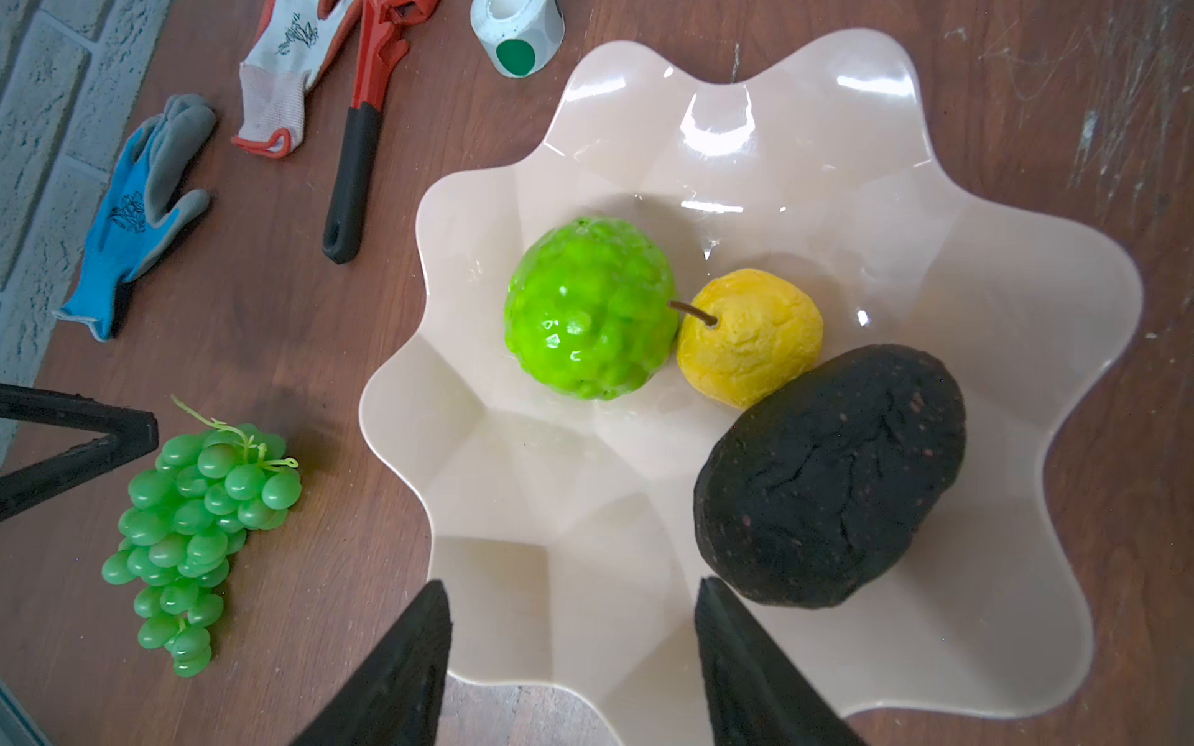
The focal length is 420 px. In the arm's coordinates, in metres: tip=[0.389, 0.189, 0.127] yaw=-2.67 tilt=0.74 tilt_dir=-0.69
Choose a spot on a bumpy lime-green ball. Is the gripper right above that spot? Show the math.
Bumpy lime-green ball: pixel (591, 319)
Going straight down, the gripper lands at: (645, 529)
Error right in the picture ≈ -0.007 m
Error up in the picture ≈ 0.074 m
Picture right, in the arm's axes = (cos(yaw), sin(yaw)) = (cos(-2.67), sin(-2.67)) = (-0.891, -0.454)
Picture up, in the arm's axes = (-sin(yaw), cos(yaw)) = (0.454, -0.891)
Move = error right · picture right + error up · picture up = -0.007 · (-0.891, -0.454) + 0.074 · (0.454, -0.891) = (0.040, -0.063) m
New position = tip + move = (0.389, 0.189) + (0.040, -0.063) = (0.429, 0.126) m
Distance to move = √(0.040² + (-0.063)²) = 0.075 m
Lined up (within 0.02 m)? 0.075 ≥ 0.02, so no
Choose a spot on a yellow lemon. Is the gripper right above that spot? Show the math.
Yellow lemon: pixel (744, 355)
Going straight down, the gripper lands at: (645, 529)
Error right in the picture ≈ 0.044 m
Error up in the picture ≈ 0.062 m
Picture right, in the arm's axes = (cos(yaw), sin(yaw)) = (cos(-2.67), sin(-2.67)) = (-0.891, -0.454)
Picture up, in the arm's axes = (-sin(yaw), cos(yaw)) = (0.454, -0.891)
Move = error right · picture right + error up · picture up = 0.044 · (-0.891, -0.454) + 0.062 · (0.454, -0.891) = (-0.011, -0.075) m
New position = tip + move = (0.389, 0.189) + (-0.011, -0.075) = (0.378, 0.114) m
Distance to move = √((-0.011)² + (-0.075)²) = 0.076 m
Lined up (within 0.02 m)? 0.076 ≥ 0.02, so no
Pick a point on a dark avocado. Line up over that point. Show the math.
Dark avocado: pixel (823, 480)
Going straight down, the gripper lands at: (645, 529)
Error right in the picture ≈ 0.061 m
Error up in the picture ≈ 0.024 m
Picture right, in the arm's axes = (cos(yaw), sin(yaw)) = (cos(-2.67), sin(-2.67)) = (-0.891, -0.454)
Picture up, in the arm's axes = (-sin(yaw), cos(yaw)) = (0.454, -0.891)
Move = error right · picture right + error up · picture up = 0.061 · (-0.891, -0.454) + 0.024 · (0.454, -0.891) = (-0.043, -0.049) m
New position = tip + move = (0.389, 0.189) + (-0.043, -0.049) = (0.346, 0.140) m
Distance to move = √((-0.043)² + (-0.049)²) = 0.065 m
Lined up before moving (within 0.02 m)? 0.065 ≥ 0.02, so no
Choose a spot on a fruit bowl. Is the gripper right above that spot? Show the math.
Fruit bowl: pixel (781, 172)
Going straight down, the gripper lands at: (645, 529)
Error right in the picture ≈ 0.065 m
Error up in the picture ≈ 0.139 m
Picture right, in the arm's axes = (cos(yaw), sin(yaw)) = (cos(-2.67), sin(-2.67)) = (-0.891, -0.454)
Picture up, in the arm's axes = (-sin(yaw), cos(yaw)) = (0.454, -0.891)
Move = error right · picture right + error up · picture up = 0.065 · (-0.891, -0.454) + 0.139 · (0.454, -0.891) = (0.005, -0.153) m
New position = tip + move = (0.389, 0.189) + (0.005, -0.153) = (0.394, 0.036) m
Distance to move = √(0.005² + (-0.153)²) = 0.153 m
Lined up (within 0.02 m)? 0.153 ≥ 0.02, so no
